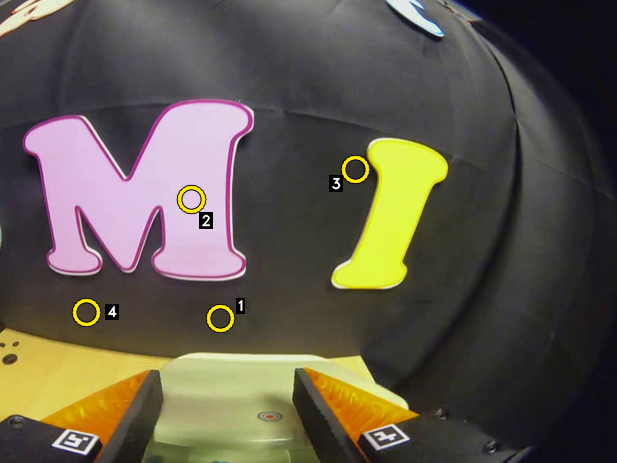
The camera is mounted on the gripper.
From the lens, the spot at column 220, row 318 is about 44.2 centimetres away.
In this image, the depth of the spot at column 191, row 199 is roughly 33.1 centimetres.
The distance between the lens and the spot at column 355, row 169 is 38.3 centimetres.
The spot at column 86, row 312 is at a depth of 36.7 centimetres.
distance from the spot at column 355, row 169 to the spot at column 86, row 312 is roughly 57.5 centimetres
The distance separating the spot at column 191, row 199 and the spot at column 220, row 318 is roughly 25.7 centimetres.
